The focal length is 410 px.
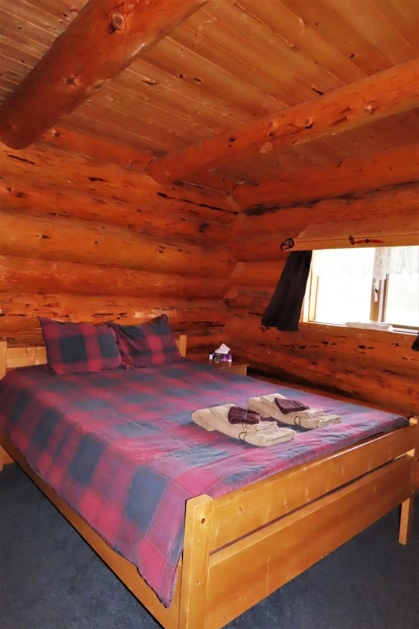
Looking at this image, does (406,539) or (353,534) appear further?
(406,539)

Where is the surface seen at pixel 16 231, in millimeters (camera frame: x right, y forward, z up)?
(-1364, 2881, 586)

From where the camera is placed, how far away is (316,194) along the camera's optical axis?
3.52 m

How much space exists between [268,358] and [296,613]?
2437 mm

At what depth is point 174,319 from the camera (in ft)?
13.0

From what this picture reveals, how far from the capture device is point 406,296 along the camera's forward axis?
327cm

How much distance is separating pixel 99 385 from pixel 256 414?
1138mm

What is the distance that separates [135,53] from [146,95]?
0.89 metres

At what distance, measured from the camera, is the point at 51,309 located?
3.16 meters

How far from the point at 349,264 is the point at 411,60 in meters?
1.83

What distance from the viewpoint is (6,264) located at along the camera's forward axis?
289 centimetres

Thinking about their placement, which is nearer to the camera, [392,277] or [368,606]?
[368,606]

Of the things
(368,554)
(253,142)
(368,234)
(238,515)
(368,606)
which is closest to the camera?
(238,515)

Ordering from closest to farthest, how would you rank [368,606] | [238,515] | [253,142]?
[238,515], [368,606], [253,142]

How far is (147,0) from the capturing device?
4.50ft

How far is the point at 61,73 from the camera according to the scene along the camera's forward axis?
1862mm

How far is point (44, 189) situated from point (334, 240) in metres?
2.27

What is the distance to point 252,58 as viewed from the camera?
196 centimetres

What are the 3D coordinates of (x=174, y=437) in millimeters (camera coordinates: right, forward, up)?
(-156, 1831, -552)

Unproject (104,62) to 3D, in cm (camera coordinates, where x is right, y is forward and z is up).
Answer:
(-42, 164, 102)

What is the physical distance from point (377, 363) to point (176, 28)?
8.54ft

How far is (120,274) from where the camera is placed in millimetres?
3494

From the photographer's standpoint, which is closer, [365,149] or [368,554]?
[368,554]
